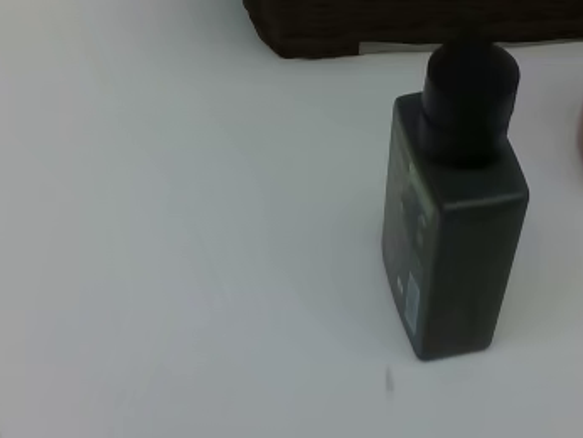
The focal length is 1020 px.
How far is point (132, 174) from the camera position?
0.50 meters

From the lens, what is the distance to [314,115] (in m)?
0.53

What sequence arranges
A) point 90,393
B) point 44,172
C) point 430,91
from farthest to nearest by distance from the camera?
point 44,172, point 90,393, point 430,91

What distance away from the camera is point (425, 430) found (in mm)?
414

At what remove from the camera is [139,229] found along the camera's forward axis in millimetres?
480

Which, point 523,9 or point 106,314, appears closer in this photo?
point 106,314

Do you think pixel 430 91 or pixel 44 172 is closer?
pixel 430 91

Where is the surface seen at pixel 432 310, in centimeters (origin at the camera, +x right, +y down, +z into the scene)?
(5.5, 3.6, 40.3)

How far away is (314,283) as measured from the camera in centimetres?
45.9

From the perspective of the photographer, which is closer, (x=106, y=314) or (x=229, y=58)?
(x=106, y=314)

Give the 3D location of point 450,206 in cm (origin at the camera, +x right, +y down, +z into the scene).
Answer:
(5.5, -0.4, 35.5)

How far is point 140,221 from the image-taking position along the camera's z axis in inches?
18.99

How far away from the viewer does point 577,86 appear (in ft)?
1.76

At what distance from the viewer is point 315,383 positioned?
1.405 ft

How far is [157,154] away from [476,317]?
0.18 m

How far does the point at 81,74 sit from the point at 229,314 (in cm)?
17.5

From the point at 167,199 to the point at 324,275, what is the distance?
0.285 feet

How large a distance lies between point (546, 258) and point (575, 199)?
0.04 m

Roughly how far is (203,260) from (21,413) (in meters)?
0.10

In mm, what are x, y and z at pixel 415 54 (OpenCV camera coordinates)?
(67, -89, 553)

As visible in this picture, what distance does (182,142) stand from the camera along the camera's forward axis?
514 mm

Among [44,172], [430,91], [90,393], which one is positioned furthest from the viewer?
[44,172]

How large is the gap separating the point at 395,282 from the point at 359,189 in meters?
0.07
